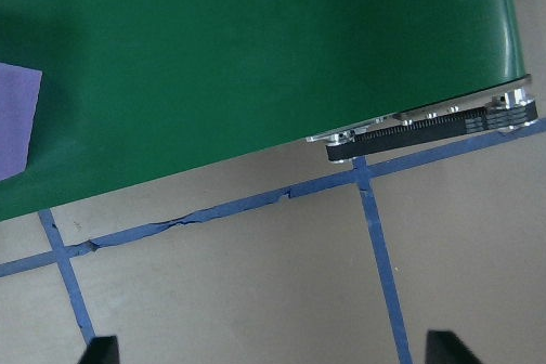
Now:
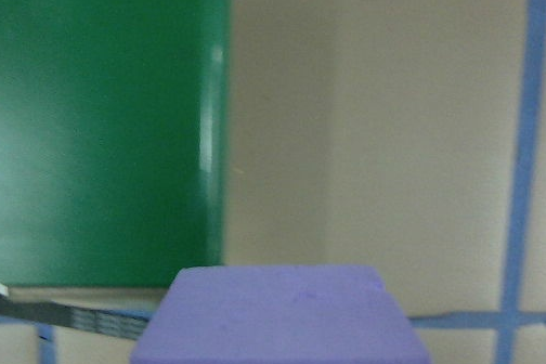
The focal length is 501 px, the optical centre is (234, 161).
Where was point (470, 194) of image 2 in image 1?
out of view
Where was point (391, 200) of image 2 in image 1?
out of view
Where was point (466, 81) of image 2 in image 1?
out of view
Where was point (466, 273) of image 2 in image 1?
out of view
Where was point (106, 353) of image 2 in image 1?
[414, 193]
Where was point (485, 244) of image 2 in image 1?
out of view
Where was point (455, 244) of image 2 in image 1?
out of view
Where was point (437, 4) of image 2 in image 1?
out of view
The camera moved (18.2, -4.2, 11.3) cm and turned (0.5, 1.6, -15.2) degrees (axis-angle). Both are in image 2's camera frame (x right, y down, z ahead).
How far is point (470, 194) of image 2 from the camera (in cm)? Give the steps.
Same point in image 1: out of view, so can't triangulate
Depth by eye: about 24.6 cm
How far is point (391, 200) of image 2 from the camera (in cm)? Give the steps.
Same point in image 1: out of view, so can't triangulate
Depth by eye: about 24.8 cm
